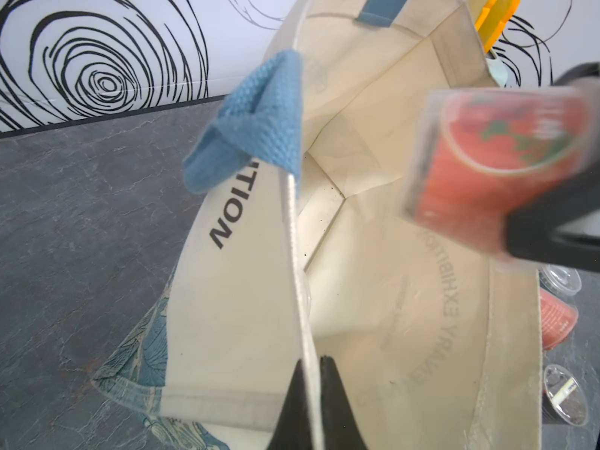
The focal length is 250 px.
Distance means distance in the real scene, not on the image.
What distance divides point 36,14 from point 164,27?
131 mm

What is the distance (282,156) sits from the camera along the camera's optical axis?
71mm

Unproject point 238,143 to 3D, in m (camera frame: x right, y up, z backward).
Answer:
(-0.018, 0.023, -0.076)

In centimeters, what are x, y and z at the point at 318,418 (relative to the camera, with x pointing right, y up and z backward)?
(0.5, -4.5, -6.3)

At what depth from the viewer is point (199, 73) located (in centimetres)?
44.1

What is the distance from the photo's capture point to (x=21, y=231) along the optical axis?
277 millimetres

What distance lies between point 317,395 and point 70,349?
27.9 cm

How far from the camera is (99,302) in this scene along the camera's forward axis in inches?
10.28

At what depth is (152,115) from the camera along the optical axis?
39.3 cm

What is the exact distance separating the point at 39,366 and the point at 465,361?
0.341 metres

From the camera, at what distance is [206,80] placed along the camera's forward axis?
0.455m

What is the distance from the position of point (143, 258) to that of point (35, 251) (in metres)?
0.097

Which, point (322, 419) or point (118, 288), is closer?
point (322, 419)

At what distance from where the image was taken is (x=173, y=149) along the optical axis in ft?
1.223

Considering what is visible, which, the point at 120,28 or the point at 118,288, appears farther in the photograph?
the point at 120,28

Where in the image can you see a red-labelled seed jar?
(501, 155)

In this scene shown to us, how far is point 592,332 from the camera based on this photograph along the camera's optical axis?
1.305ft
